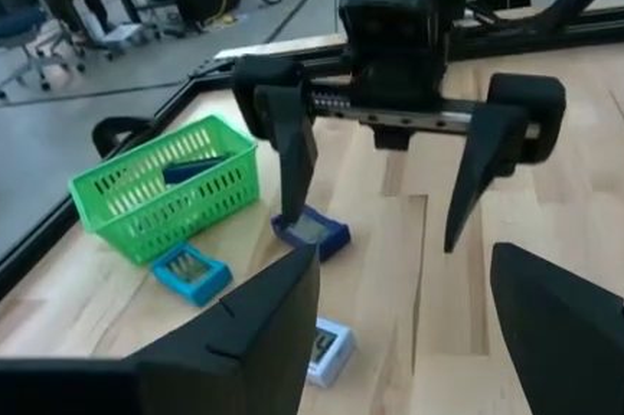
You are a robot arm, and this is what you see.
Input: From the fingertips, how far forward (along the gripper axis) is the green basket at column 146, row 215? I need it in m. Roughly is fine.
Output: 0.25 meters ahead.
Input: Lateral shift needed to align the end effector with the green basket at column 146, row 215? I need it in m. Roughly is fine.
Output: Roughly 0.19 meters to the left.
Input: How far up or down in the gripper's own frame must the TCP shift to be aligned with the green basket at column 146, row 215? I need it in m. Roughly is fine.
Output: The gripper should go 0.10 meters down.
